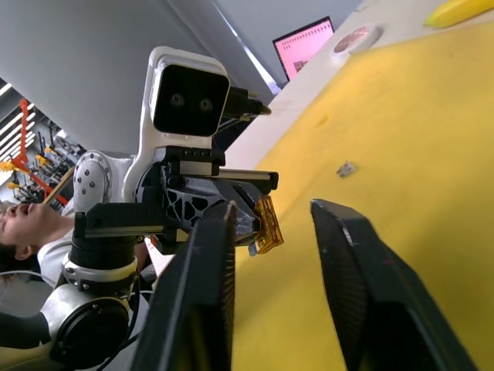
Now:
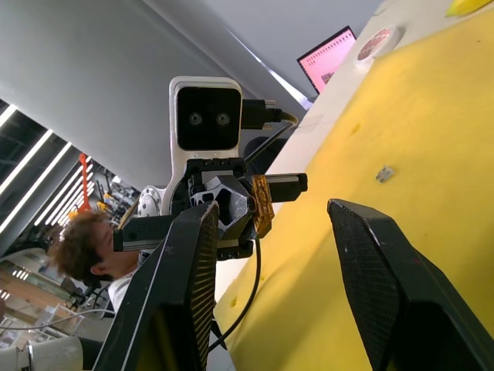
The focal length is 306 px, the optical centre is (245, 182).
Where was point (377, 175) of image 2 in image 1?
[338, 169]
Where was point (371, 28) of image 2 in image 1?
[351, 23]
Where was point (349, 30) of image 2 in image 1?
[328, 21]
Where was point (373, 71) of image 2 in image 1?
[348, 66]
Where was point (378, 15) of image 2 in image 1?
[360, 11]
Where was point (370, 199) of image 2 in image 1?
[328, 193]
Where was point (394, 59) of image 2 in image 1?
[369, 57]
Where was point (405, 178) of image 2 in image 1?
[365, 176]
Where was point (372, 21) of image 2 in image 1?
[353, 16]
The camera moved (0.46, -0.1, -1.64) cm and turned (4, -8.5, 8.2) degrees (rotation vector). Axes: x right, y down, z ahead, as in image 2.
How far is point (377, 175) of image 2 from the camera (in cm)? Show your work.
Match in image 1: (338, 169)
Lens distortion: small
Corrected for the turn = (338, 169) rotated by (-4, 8.5, -8.2) degrees = (388, 173)
Disparity in x = 388 - 377 = 11 px
Pixels from centre = 388 - 245 = 143 px
Depth = (focal length * move right - pixels from centre * move ahead) / disparity = (306 * 0.46 - 143 * (-1.64)) / 11 = (140.76 - (-234.52)) / 11 = 375.28 / 11 = 34.1 cm
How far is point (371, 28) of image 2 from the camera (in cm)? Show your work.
Match in image 1: (351, 23)
Lens distortion: small
Corrected for the turn = (351, 23) rotated by (-4, 8.5, -8.2) degrees = (376, 24)
Disparity in x = 376 - 371 = 5 px, too small to triangulate
Depth: about 73.9 cm
